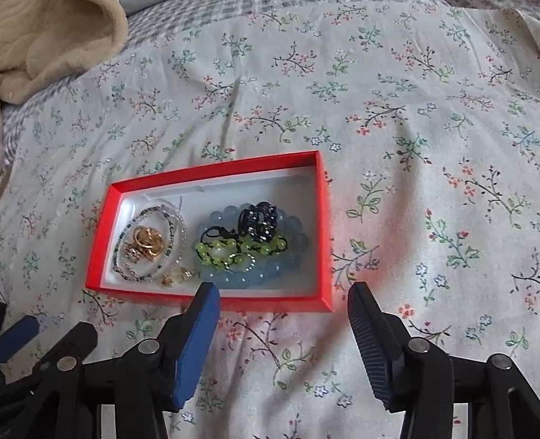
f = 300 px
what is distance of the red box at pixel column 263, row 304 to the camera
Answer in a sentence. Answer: That's 16 centimetres.
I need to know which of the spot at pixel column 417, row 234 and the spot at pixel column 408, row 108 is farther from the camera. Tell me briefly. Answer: Farther: the spot at pixel column 408, row 108
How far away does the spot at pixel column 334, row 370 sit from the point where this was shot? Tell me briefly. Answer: 17 centimetres from the camera.
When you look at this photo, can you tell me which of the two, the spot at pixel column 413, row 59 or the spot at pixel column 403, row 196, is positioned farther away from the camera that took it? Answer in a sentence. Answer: I'd go with the spot at pixel column 413, row 59.
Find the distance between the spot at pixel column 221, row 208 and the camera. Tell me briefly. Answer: 21 centimetres from the camera.
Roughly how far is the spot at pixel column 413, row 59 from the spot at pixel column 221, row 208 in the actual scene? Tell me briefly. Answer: About 30 centimetres apart.
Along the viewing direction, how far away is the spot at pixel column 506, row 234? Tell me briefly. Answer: About 17 centimetres from the camera.
